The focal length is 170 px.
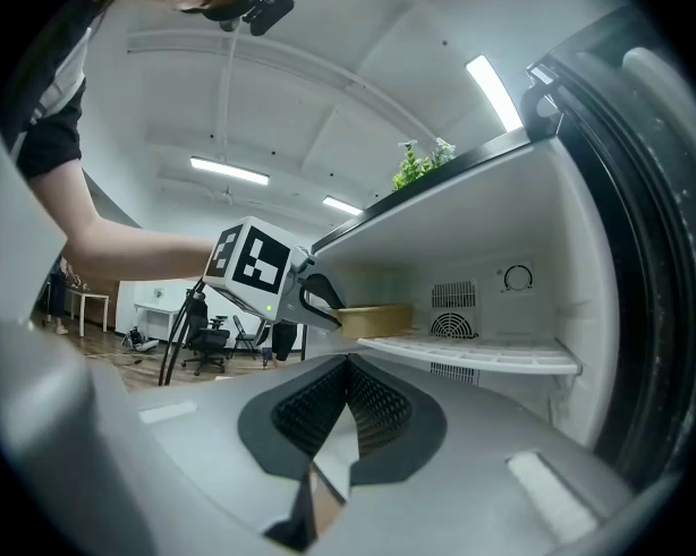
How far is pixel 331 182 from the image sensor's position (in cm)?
302.7

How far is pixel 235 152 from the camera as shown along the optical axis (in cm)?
210.7

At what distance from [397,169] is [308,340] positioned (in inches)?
129.01

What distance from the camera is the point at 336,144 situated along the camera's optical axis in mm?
2266

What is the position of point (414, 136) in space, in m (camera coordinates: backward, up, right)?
(-1.977, 2.078, 0.971)

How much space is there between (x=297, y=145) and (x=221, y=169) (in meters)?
1.221

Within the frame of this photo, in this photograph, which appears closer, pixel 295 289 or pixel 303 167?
pixel 295 289

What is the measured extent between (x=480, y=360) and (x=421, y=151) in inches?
112.32

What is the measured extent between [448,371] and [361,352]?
0.187 metres

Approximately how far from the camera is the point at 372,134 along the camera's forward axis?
2.052 meters

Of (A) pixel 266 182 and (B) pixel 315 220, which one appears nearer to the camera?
(A) pixel 266 182

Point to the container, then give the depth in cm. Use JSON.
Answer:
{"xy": [379, 318], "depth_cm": 26.8}

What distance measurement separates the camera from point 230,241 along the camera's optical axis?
140 mm

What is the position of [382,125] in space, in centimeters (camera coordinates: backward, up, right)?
(-172.1, 195.8, 43.9)

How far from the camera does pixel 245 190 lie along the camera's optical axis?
295.4cm

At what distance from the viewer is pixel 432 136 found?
1828 mm

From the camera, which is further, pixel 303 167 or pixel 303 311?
pixel 303 167

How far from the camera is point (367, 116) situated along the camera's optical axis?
161.7cm
